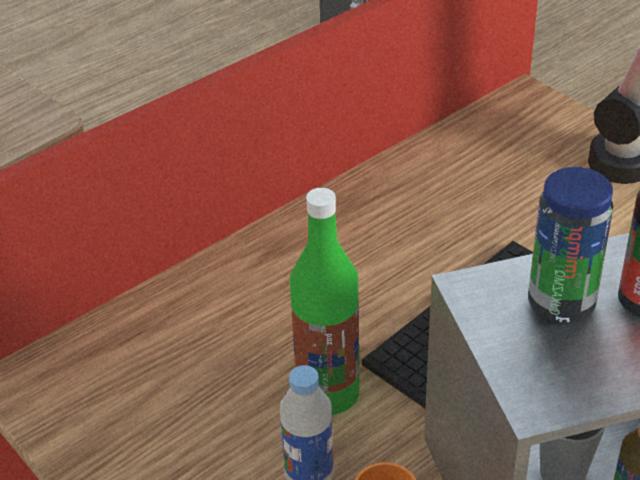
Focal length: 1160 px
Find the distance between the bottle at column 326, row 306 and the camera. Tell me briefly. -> About 125 centimetres from the camera.
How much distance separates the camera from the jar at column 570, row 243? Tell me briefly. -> Maybe 104 centimetres.
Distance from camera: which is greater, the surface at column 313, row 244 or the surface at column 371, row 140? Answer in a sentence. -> The surface at column 371, row 140 is more distant.
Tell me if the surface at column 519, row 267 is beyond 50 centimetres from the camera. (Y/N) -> Y
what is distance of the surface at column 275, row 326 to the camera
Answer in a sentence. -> I'd estimate 148 centimetres.
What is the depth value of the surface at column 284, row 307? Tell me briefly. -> Around 151 centimetres.
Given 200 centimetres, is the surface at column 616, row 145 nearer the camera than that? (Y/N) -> Y
